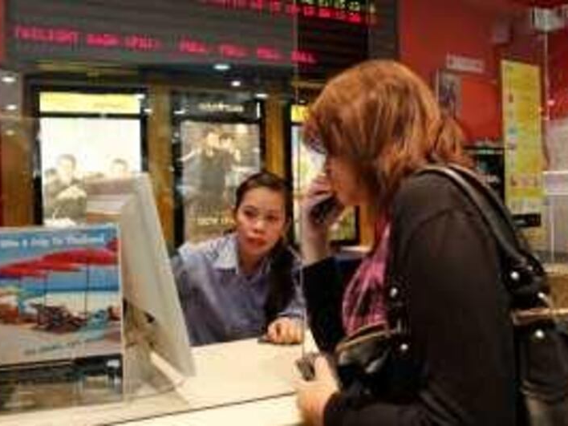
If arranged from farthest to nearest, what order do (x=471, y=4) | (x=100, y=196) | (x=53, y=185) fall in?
1. (x=471, y=4)
2. (x=53, y=185)
3. (x=100, y=196)

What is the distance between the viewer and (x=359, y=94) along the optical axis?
1.06 metres

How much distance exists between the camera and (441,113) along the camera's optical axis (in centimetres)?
110

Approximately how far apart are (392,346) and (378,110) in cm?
31

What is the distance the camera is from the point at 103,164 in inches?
149

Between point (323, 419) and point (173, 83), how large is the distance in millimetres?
3130

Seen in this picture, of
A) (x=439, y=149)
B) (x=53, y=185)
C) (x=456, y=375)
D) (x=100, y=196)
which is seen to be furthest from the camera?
(x=53, y=185)

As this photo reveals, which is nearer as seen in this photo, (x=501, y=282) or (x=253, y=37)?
(x=501, y=282)

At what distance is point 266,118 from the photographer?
4343 millimetres

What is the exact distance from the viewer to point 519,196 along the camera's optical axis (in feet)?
10.2

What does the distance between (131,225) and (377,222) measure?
0.42 m

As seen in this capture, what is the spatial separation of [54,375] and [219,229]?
287cm

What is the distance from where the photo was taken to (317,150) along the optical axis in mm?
1178

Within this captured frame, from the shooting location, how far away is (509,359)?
34.6 inches

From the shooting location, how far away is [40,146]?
11.6 feet

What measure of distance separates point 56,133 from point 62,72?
0.29 m

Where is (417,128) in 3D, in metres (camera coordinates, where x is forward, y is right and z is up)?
(1.04, 0.17, 0.11)

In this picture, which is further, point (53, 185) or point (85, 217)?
point (53, 185)

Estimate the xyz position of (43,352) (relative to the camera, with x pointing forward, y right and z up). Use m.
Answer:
(1.23, -0.37, -0.22)

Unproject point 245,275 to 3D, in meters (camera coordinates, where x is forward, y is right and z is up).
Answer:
(2.59, -0.13, -0.20)

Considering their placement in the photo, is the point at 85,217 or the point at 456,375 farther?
the point at 85,217

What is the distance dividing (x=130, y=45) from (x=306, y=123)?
8.73 ft

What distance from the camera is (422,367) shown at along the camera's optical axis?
2.96ft
